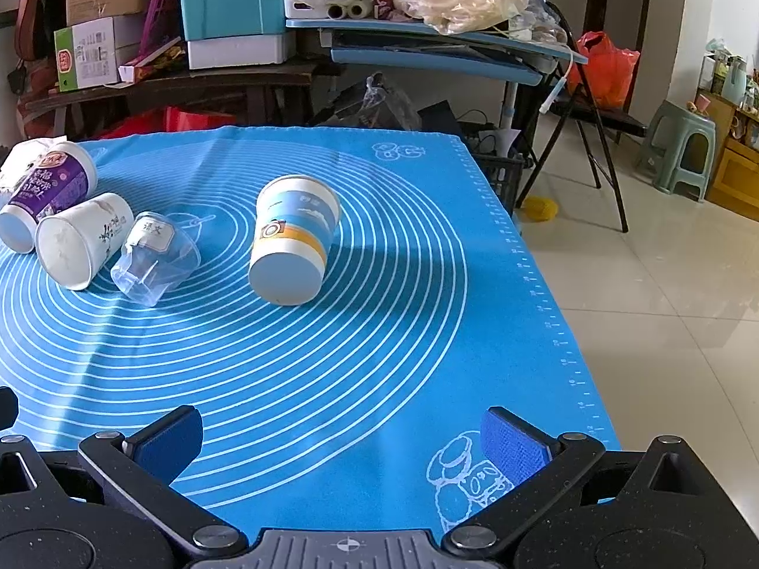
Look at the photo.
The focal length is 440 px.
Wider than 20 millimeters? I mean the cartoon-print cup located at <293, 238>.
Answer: yes
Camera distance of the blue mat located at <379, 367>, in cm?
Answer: 25.8
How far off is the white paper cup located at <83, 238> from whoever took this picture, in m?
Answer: 0.279
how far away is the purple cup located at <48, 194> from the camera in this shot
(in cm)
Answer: 34.2
